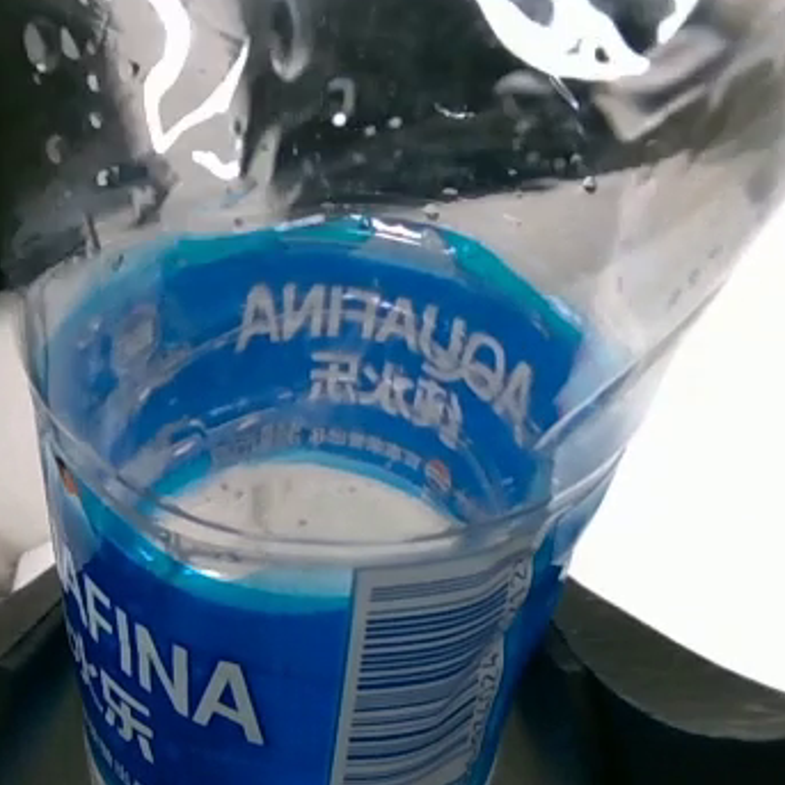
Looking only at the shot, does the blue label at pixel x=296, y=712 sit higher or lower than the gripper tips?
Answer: lower
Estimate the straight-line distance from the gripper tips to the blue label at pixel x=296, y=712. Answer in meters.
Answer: 0.069 meters
